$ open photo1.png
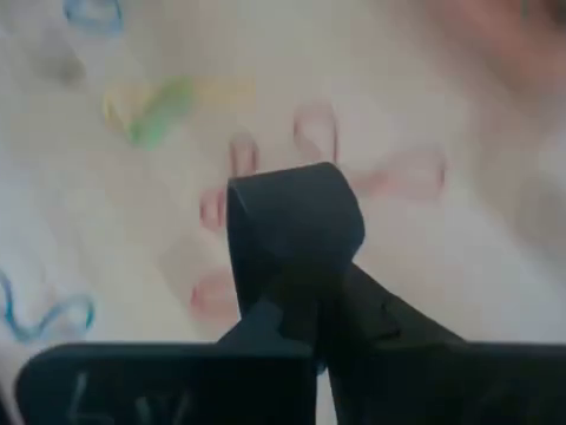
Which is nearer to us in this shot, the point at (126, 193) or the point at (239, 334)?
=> point at (239, 334)
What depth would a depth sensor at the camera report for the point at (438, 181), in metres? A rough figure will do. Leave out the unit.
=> 0.29
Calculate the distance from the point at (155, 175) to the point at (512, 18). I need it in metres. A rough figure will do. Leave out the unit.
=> 0.31
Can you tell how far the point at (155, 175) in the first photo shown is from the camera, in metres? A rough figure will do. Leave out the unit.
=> 0.34
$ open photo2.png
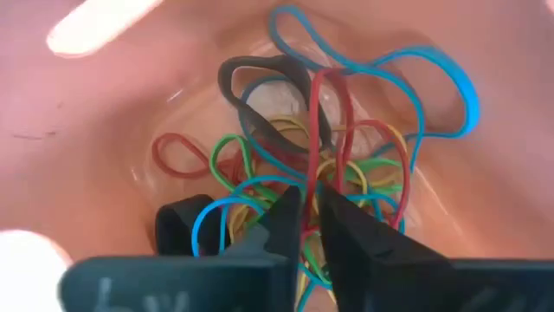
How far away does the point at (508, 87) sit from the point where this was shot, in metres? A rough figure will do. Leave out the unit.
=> 0.07
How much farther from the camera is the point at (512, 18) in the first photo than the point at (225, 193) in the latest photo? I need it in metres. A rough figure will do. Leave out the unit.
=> 0.16
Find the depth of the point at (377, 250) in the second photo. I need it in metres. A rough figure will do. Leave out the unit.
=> 0.06
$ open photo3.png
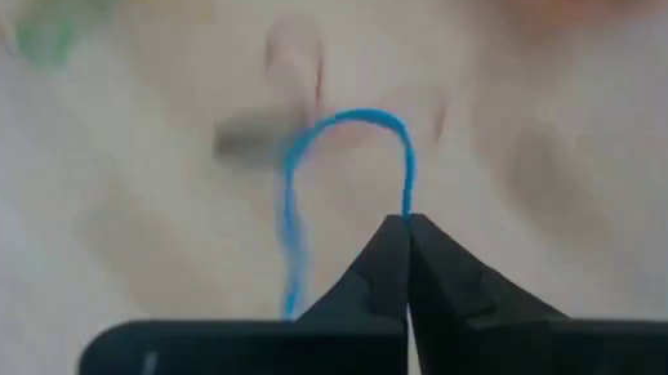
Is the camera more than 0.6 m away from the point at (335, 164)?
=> no
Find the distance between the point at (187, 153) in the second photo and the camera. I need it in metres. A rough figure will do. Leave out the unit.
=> 0.13
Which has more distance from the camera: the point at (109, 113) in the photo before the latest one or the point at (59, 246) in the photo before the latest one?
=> point at (109, 113) in the photo before the latest one
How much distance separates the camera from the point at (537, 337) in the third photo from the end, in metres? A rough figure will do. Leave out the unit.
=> 0.26
